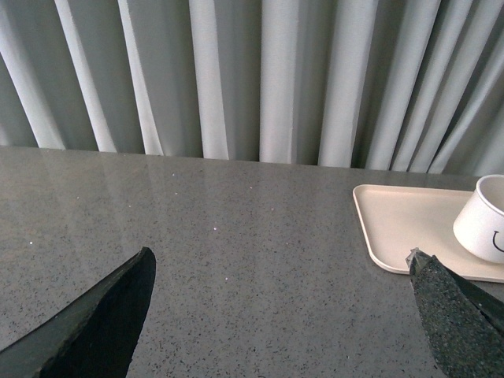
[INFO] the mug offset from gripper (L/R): right by 11.0 in
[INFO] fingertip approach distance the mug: 9.6 in
